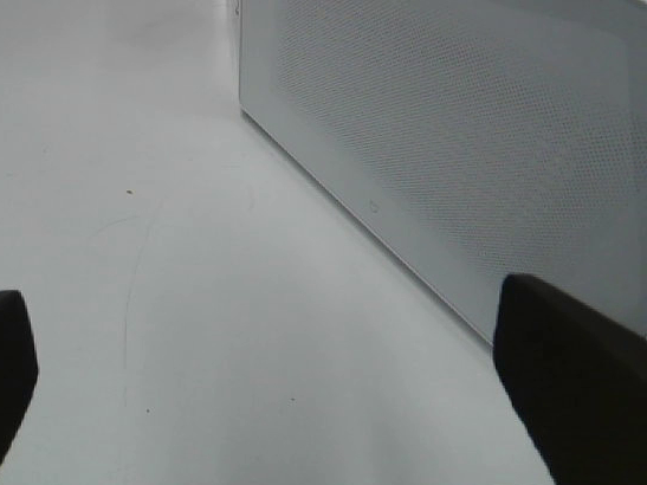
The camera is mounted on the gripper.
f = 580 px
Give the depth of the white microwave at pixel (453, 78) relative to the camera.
32.3 cm

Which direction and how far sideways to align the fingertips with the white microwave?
10.6 cm to the right

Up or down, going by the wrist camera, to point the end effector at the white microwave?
up

